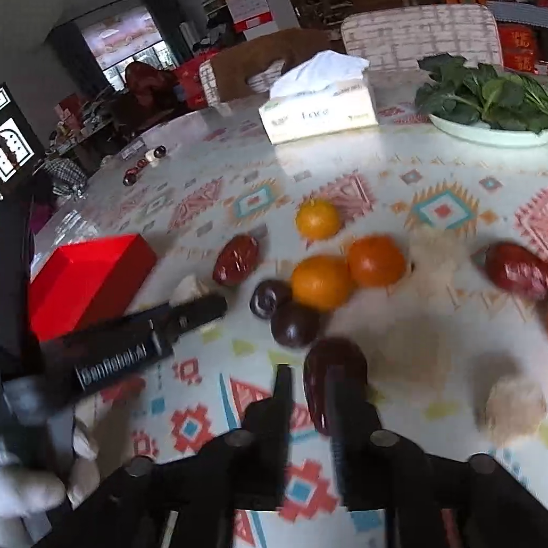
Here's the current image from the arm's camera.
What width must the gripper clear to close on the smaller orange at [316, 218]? approximately 0.033 m
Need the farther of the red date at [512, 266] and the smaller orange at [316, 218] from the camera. the smaller orange
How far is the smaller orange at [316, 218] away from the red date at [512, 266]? approximately 0.135 m
